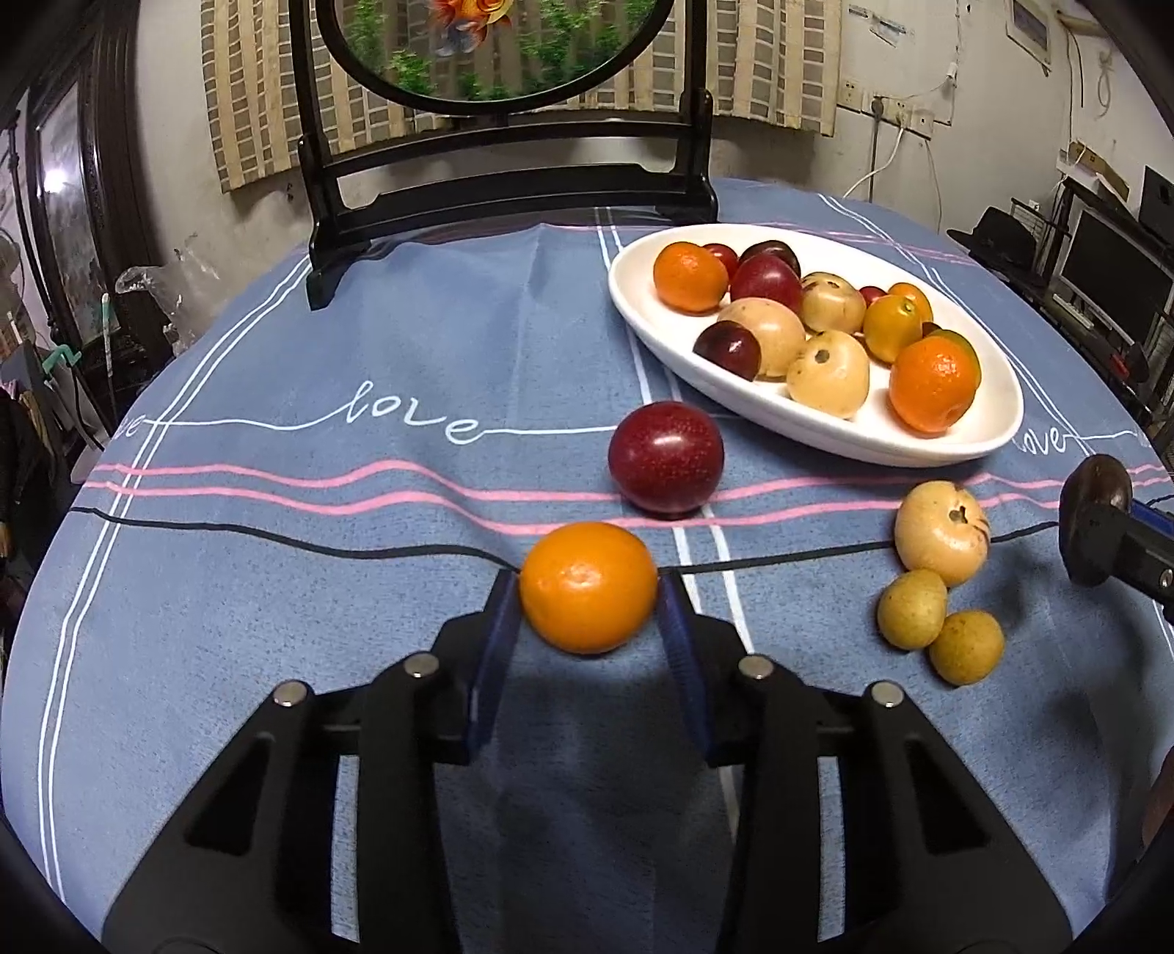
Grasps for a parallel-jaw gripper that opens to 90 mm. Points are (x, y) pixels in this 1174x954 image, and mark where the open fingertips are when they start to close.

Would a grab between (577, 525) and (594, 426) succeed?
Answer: No

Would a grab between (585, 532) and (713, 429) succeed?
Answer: No

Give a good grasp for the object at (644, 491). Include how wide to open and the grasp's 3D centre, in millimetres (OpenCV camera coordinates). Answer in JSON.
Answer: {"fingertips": [[595, 426], [740, 540]], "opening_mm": 72, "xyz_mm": [27, 5, 159]}

